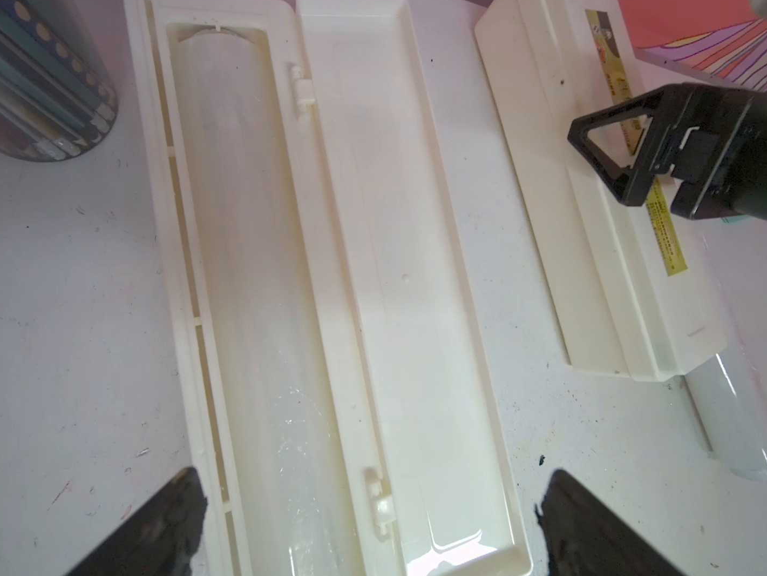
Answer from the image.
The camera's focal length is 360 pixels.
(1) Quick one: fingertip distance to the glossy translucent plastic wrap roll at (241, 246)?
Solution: 0.135 metres
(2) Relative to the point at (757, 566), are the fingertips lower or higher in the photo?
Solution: higher
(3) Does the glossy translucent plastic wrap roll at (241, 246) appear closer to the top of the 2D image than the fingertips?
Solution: yes
